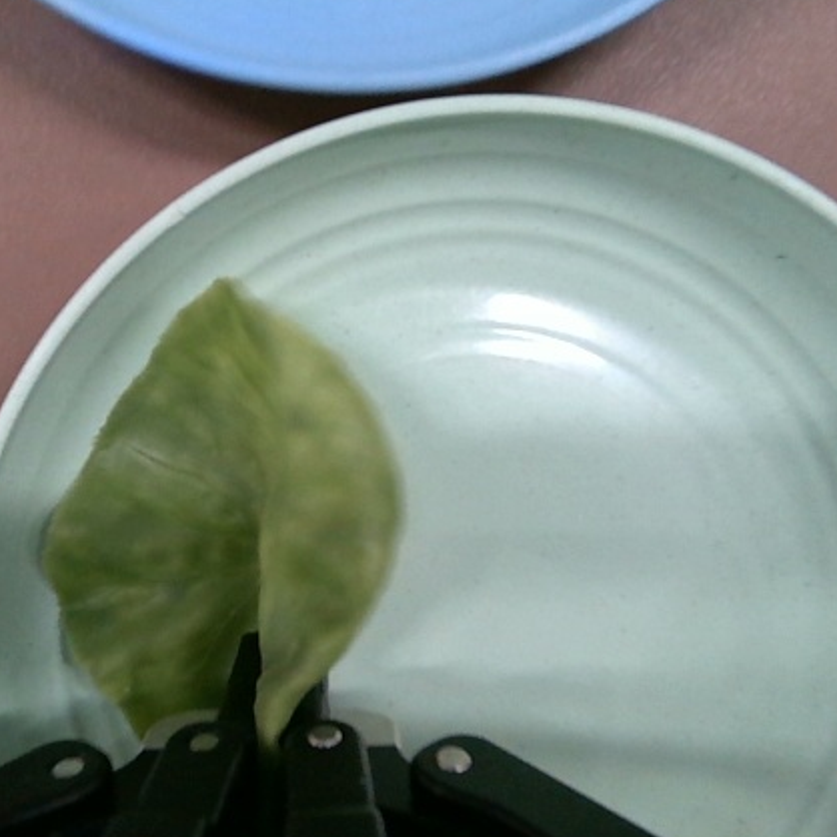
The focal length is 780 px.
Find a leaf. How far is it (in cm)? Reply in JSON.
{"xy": [231, 507], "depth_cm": 14.5}
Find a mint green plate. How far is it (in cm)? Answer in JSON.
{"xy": [671, 395], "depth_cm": 15.1}
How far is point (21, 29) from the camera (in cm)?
15.1
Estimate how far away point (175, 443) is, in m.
0.14
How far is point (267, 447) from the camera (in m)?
0.14
